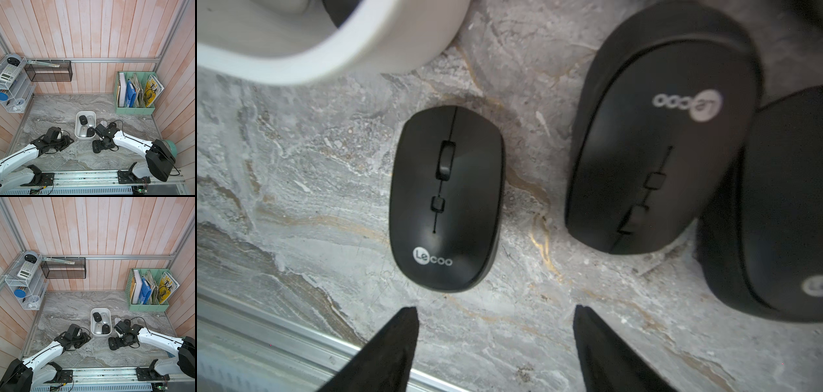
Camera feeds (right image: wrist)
### What's the grasp width for the black mouse at (446, 200)?
Approx. 5.5 cm.

### What is the true length of the black mouse at (446, 200), not its size in pixels?
Approx. 8.8 cm.

### Give me the depth of the black mouse at (446, 200).
Approx. 10.3 cm.

